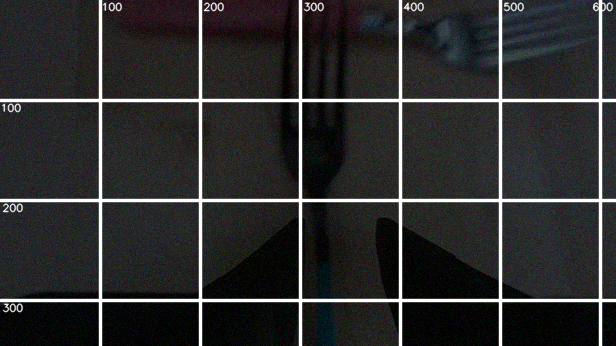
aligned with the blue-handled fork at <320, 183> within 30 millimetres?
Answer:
yes
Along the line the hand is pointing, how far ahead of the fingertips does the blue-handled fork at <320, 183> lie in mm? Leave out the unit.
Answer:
14
